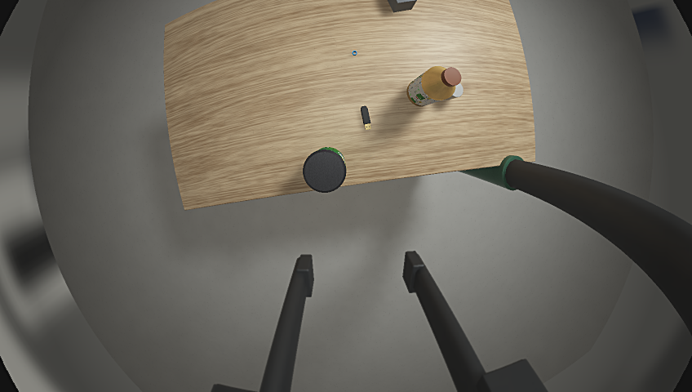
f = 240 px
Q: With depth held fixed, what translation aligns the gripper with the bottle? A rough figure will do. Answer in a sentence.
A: That's 14 centimeters to the right and 16 centimeters up.
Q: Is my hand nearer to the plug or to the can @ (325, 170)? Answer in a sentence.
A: That's the can.
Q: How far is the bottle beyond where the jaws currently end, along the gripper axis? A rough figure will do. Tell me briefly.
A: Approx. 25 centimeters.
